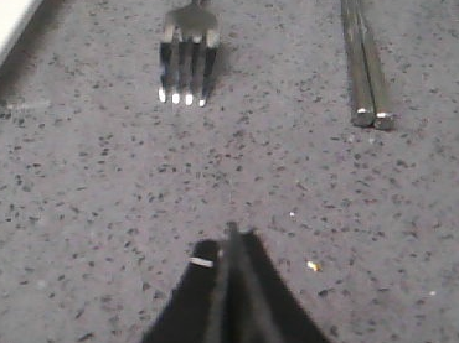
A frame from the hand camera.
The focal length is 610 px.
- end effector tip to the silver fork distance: 13.9 cm
